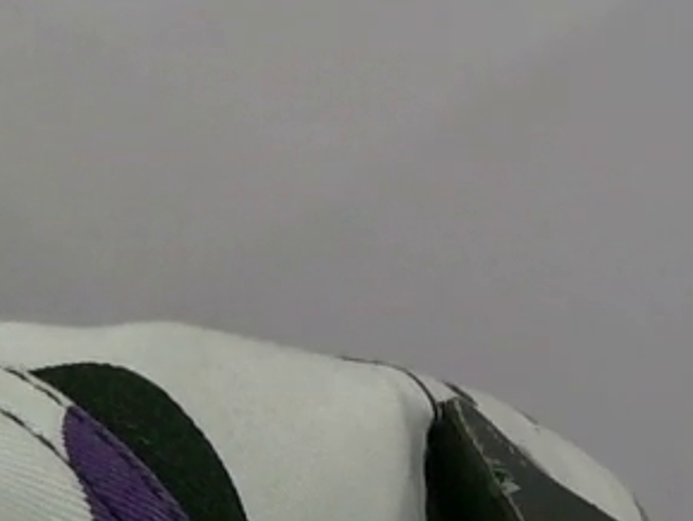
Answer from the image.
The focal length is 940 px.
Question: At what distance from the camera does the point at column 146, row 462 appear? Give it in centimeters.
Answer: 8.8

Question: Could you tell me how far apart the point at column 94, row 46 and the point at column 591, row 22 really are? Give it in centimeters.
Answer: 32.3

Question: Which is the more distant of the point at column 1, row 173 and the point at column 285, row 493?
Answer: point at column 1, row 173

Question: Range to the point at column 691, row 192? Give it in centimeters.
Answer: 61.3

Question: Distance, the point at column 1, row 173 to the point at column 691, row 192? Give it in centimeters.
Answer: 47.3

Question: Where along the depth axis is the point at column 166, row 70, counting from the camera? Give it in centimeters.
Answer: 62.7

Question: Roughly how far is the point at column 285, row 493 from the point at column 146, row 462 in the actual scene? Give it in centimeters.
Answer: 2.0

Question: Guess how far the point at column 94, row 46 is from the lens. Give it in centimeters.
Answer: 62.7

